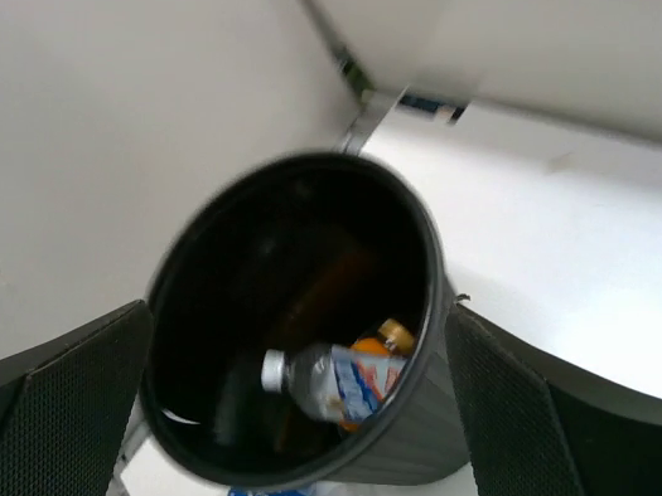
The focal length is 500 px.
The range from the camera to the orange bottle at (391, 335) is 49.4 centimetres.
Straight-line distance, the white-labelled bottle at (329, 385) to the orange bottle at (391, 335): 8.8 centimetres.
The camera is separated from pixel (510, 115) by 63.3 centimetres.
Pixel (505, 306) has a depth from the camera of 52.4 centimetres.
The image puts pixel (112, 103) at a depth of 55.4 centimetres.
Comparing pixel (261, 54) and the white-labelled bottle at (329, 385), the more distant object is pixel (261, 54).
The scene depth at pixel (534, 151) is 59.3 centimetres.
A string stretched from pixel (505, 306) to pixel (534, 151) would measure 19.8 centimetres.
